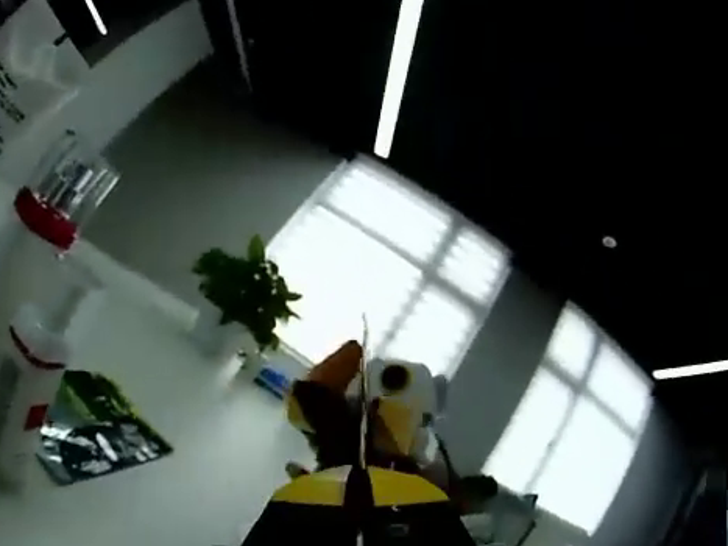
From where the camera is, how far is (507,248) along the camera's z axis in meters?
2.857

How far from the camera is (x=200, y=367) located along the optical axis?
62.0 cm

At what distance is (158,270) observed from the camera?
2.340m

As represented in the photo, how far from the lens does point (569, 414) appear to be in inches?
91.43

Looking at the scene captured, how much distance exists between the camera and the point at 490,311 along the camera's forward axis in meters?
2.595

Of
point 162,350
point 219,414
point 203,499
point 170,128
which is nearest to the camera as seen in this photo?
point 203,499

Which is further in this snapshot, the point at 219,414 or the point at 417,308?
the point at 417,308

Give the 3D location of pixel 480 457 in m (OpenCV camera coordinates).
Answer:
(0.923, 1.389, 2.143)

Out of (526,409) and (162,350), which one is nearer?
(162,350)

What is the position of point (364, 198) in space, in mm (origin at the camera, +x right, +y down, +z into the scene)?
(3, -652, 2861)

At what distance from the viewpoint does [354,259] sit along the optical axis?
2661mm

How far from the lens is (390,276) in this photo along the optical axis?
264.5cm

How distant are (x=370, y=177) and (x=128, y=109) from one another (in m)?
2.286

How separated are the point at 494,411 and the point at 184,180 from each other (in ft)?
10.865

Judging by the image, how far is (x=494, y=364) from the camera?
243.2 centimetres

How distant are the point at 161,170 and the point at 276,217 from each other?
4.319 feet

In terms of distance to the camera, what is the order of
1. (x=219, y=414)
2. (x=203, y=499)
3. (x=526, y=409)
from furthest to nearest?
1. (x=526, y=409)
2. (x=219, y=414)
3. (x=203, y=499)

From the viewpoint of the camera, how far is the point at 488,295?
2680mm

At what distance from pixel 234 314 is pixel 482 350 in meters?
2.123

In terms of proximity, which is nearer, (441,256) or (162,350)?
(162,350)

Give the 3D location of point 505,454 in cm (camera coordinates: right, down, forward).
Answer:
(115.3, 140.0, 216.4)

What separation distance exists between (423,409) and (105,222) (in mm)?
3324

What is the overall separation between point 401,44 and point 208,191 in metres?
1.976
